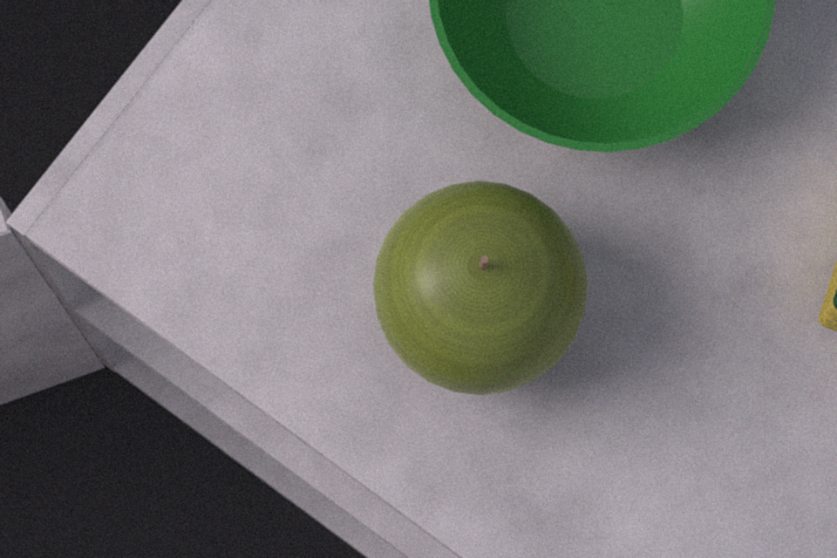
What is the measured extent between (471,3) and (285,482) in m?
0.31

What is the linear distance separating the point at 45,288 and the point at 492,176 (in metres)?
0.19

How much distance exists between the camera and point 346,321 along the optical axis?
0.83m

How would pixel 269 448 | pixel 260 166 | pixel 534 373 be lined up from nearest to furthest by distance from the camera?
pixel 534 373 → pixel 260 166 → pixel 269 448

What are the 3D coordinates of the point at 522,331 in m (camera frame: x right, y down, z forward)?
(0.033, 0.017, 0.772)

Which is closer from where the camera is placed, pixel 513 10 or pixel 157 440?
pixel 513 10

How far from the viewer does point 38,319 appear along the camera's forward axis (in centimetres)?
97.0

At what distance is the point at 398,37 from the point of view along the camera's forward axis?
2.797 ft

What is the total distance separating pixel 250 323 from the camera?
2.726ft

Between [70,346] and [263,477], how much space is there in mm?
110

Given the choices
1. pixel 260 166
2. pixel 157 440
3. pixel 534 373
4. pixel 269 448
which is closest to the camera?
pixel 534 373

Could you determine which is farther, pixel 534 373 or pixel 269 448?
pixel 269 448

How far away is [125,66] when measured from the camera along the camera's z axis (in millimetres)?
1130

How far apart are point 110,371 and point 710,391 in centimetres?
36.2

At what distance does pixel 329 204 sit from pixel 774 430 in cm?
16.9

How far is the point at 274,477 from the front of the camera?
108.3 centimetres

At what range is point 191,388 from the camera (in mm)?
959

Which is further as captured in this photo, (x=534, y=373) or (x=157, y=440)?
(x=157, y=440)

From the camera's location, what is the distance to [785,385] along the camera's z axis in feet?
2.71

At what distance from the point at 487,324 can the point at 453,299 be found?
0.01 m

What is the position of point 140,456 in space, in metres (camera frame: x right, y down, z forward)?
(-0.124, 0.079, 1.092)

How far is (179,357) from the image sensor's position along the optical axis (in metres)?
0.96

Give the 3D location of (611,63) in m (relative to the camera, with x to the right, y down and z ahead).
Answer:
(0.067, -0.075, 0.847)
